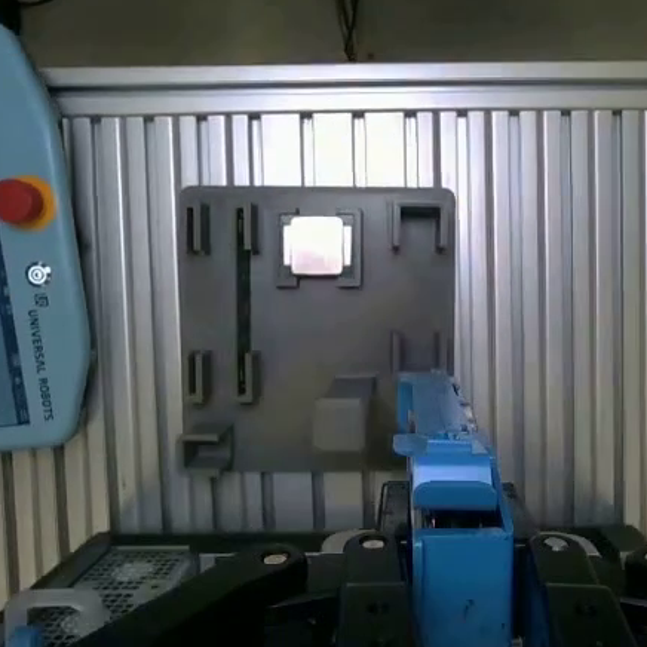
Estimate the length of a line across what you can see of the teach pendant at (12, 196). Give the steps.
Actual size ≈ 28.9 cm
Opposite edges: (12, 31), (12, 448)
Size in pixels = 448 - 31 = 417 px
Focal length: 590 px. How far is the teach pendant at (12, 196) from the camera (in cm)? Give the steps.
Depth = focal length · actual size / size in pixels = 590 · 28.9 / 417 = 40.9 cm
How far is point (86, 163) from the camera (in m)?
0.435
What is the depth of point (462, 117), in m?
0.448
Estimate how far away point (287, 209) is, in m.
0.431
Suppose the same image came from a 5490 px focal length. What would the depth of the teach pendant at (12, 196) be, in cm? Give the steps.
Depth = focal length · actual size / size in pixels = 5490 · 28.9 / 417 = 380.5 cm
